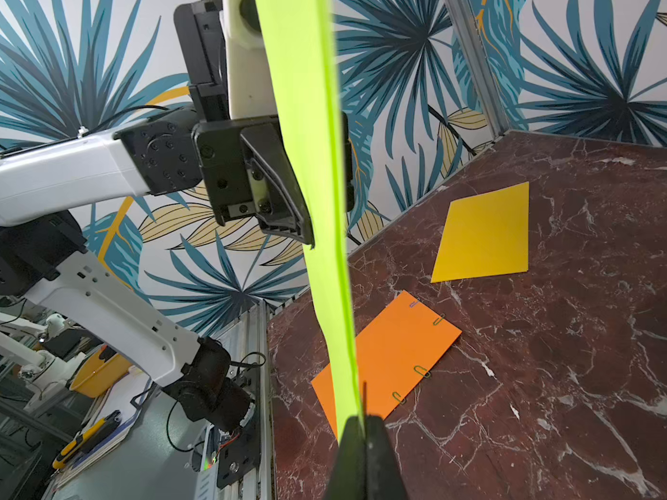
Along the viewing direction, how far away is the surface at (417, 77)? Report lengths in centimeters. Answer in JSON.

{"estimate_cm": 71.9}

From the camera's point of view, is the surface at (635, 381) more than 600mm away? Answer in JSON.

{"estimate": false}

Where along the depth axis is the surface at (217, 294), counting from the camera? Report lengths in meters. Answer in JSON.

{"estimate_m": 0.822}

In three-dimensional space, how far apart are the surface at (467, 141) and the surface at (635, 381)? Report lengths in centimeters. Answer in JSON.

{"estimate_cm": 65.0}

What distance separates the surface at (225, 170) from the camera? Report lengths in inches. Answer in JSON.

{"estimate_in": 8.6}

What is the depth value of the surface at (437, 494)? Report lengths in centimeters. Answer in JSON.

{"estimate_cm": 31.5}

